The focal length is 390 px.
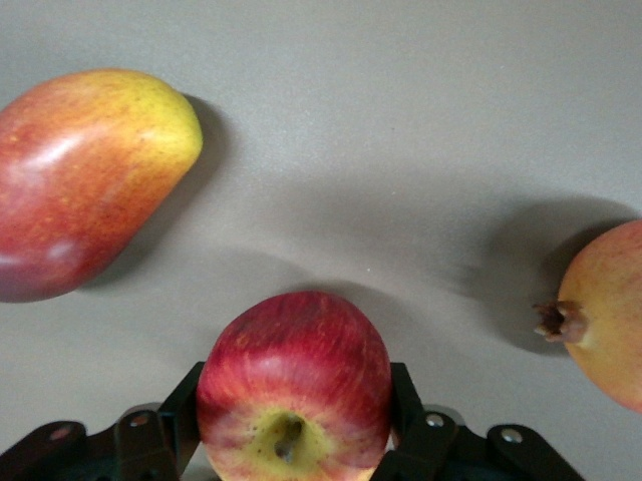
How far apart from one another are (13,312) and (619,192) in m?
0.300

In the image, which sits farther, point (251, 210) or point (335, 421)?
point (251, 210)

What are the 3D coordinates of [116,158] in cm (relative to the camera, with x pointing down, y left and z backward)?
(-3.1, 7.4, -13.8)

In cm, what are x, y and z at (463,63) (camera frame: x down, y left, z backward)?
(-7.8, -6.0, -16.7)

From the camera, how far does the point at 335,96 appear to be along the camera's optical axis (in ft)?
0.565

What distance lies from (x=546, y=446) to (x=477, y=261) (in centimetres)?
9.3

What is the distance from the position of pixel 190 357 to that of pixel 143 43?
15.2 cm

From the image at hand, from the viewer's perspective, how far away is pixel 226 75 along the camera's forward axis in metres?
0.175

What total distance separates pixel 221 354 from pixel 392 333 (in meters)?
0.090

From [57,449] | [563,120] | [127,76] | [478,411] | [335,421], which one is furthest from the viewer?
[478,411]

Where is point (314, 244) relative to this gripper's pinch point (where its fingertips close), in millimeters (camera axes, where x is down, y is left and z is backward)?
(-63, -6, -20)

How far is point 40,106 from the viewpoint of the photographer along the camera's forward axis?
0.438ft

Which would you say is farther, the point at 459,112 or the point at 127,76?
the point at 459,112

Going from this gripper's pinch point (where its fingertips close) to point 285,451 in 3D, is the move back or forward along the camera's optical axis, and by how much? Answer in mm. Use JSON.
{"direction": "back", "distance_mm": 39}

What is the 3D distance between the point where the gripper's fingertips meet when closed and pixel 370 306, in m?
0.051

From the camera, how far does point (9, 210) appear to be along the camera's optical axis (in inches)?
5.31

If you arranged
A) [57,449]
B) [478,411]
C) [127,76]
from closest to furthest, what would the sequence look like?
[57,449] → [127,76] → [478,411]

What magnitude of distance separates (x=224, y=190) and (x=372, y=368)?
0.352ft

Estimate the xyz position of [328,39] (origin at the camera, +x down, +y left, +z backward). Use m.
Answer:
(-0.089, -0.002, -0.168)

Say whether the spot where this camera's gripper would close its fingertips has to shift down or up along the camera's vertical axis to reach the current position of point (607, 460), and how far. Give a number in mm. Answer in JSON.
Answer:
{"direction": "down", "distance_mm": 44}

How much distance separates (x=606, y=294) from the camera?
5.26 inches

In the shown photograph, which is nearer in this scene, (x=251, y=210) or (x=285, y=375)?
(x=285, y=375)

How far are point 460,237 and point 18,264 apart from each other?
0.588ft

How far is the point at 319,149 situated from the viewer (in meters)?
0.177

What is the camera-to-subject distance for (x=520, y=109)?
16.8cm

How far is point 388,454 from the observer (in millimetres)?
90

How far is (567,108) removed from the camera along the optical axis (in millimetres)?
167
